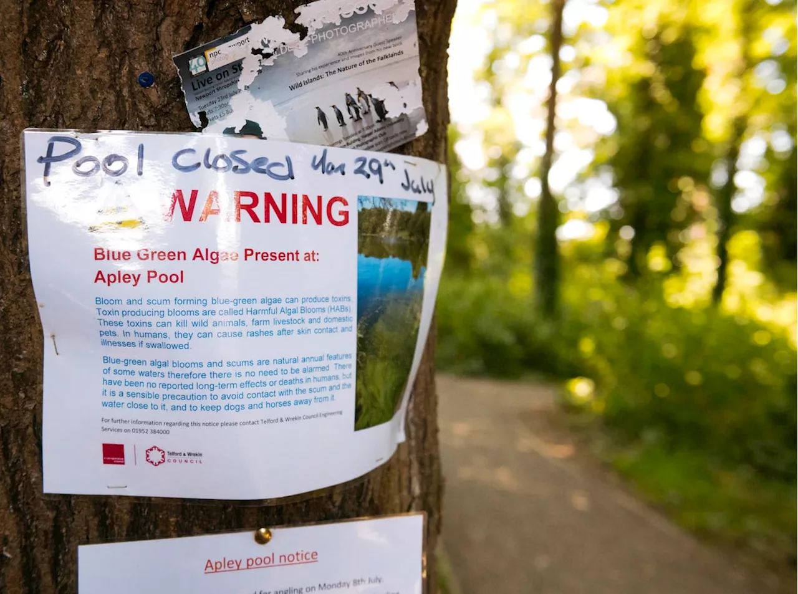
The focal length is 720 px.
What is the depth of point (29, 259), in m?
0.426
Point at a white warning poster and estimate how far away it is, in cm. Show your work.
Location: (225, 308)
Endpoints: (43, 328), (436, 286)
Apparent size = √((436 − 43)² + (328 − 286)²) = 395 px
Actual size ≈ 23.7 cm
Distance from the camera = focal length × actual size / apparent size = 720 × 23.7 / 395 = 43.2 cm
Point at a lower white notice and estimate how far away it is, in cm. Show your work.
Location: (267, 564)
Endpoints: (80, 571), (422, 554)
Apparent size = √((422 − 80)² + (571 − 554)²) = 342 px
Actual size ≈ 22.4 cm
Distance from the camera = focal length × actual size / apparent size = 720 × 22.4 / 342 = 47.2 cm
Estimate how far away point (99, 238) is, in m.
0.421
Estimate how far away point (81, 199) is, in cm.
41.9
